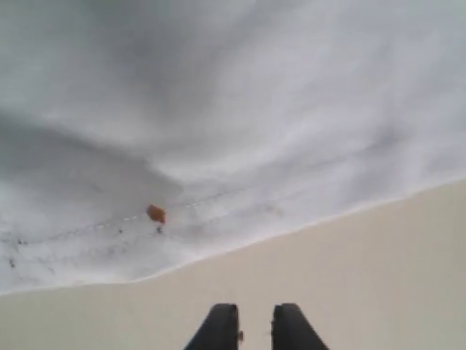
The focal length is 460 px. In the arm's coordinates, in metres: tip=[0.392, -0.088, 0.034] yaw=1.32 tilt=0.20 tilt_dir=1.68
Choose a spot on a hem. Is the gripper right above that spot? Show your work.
Hem: pixel (235, 231)
Where the gripper would land: (224, 252)
Gap right in the image: about 0.004 m
Gap up in the image: about 0.008 m
Image right, in the arm's axes = (cos(yaw), sin(yaw)) = (cos(1.32), sin(1.32)) = (0.248, 0.969)
Image up, in the arm's axes = (-sin(yaw), cos(yaw)) = (-0.969, 0.248)
Move = gap right * image right + gap up * image up = 0.004 * (0.248, 0.969) + 0.008 * (-0.969, 0.248) = (-0.007, 0.006) m
New position = tip + move = (0.392, -0.088) + (-0.007, 0.006) = (0.385, -0.082) m
Distance to move = sqrt((-0.007)^2 + 0.006^2) = 0.009 m
Lined up (within 0.02 m)? 0.009 < 0.02, so yes
